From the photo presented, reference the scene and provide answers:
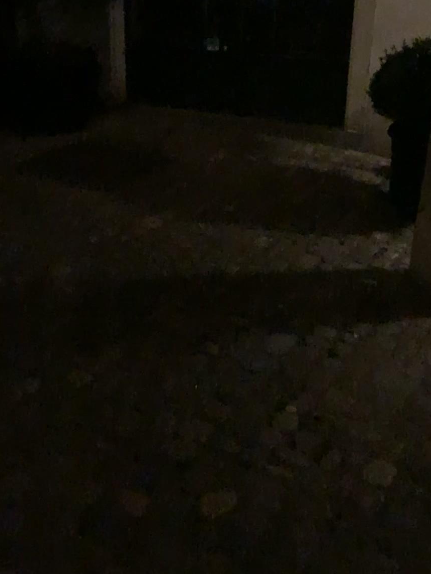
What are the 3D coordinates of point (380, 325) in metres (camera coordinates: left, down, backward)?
(-0.67, 0.15, -3.26)

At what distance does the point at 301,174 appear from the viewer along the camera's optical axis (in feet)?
16.2

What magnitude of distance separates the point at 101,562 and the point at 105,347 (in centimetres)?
106

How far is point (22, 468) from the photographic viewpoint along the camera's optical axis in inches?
90.5

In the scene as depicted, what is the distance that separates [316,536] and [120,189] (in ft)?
9.16

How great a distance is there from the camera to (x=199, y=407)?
2624 millimetres

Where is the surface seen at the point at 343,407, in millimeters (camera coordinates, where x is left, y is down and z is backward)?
(-421, 398, -2665)

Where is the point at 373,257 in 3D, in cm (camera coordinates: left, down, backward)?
(-76, -14, -384)

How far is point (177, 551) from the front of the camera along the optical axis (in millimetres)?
2034

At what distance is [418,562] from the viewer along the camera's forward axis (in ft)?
6.70

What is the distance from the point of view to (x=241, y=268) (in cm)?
365

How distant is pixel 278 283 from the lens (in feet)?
11.6

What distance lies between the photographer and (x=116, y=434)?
246 cm

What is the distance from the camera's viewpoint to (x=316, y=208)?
14.4ft
